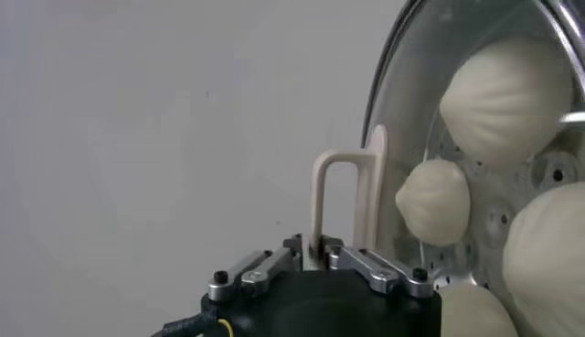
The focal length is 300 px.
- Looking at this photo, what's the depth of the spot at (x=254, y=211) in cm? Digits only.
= 55
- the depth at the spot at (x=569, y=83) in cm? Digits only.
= 17
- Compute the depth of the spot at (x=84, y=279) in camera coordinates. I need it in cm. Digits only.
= 55
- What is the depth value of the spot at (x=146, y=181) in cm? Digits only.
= 54
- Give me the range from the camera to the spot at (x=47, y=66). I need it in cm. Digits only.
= 52
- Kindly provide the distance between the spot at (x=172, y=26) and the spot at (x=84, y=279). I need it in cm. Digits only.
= 49
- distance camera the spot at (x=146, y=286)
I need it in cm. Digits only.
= 56
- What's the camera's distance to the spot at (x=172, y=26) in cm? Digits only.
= 52
